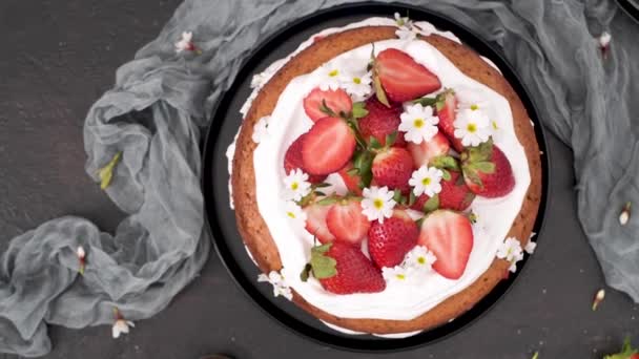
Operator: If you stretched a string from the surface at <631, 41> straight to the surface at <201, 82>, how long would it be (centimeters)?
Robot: Roughly 31.6 centimeters.
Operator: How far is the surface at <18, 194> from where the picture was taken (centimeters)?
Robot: About 83.6 centimeters.
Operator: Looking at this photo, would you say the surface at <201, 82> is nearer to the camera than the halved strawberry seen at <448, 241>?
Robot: No
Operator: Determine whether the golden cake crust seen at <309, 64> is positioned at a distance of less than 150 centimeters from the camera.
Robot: Yes
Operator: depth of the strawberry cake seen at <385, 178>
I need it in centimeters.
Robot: The depth is 65.6 centimeters.
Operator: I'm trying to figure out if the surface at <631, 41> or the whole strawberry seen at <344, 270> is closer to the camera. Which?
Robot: It's the whole strawberry seen at <344, 270>.
